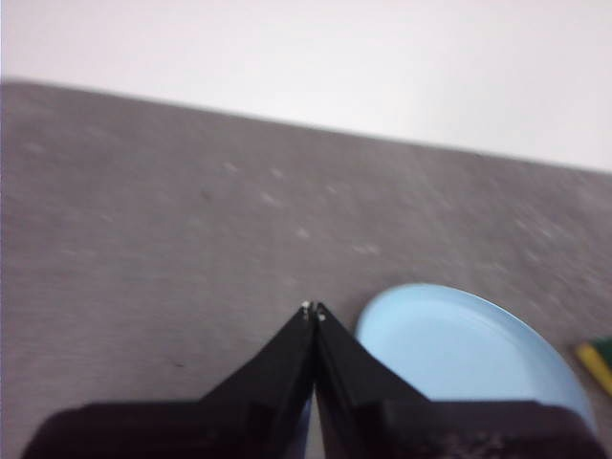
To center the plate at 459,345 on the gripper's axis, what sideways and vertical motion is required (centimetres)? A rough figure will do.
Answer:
right by 14 centimetres, down by 18 centimetres
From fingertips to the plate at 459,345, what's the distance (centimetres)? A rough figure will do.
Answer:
33 centimetres
